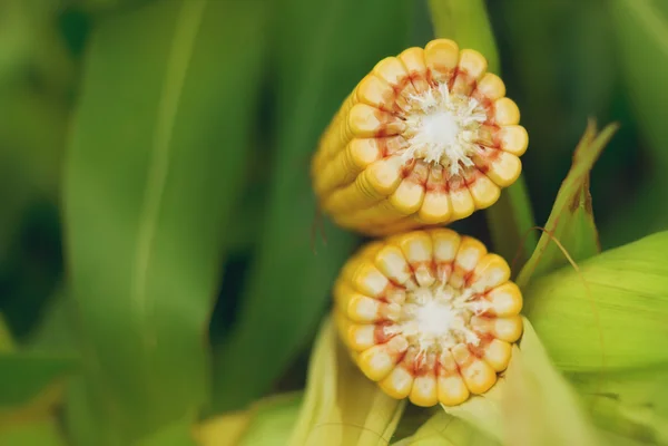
**Question:** width of the cut corn cob near (419, 142), in centimetres? Roughly is fine. Answer in JSON.
**Answer:** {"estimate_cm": 4}

**Question:** Would you say the yellow kernel near (382, 358) is wider than 2 centimetres? Answer in JSON.
**Answer:** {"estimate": false}

**Question:** What distance separates the corn husk near (570, 213) from the camera, in centimetres? Roughly is fine. Answer in JSON.
**Answer:** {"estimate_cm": 27}

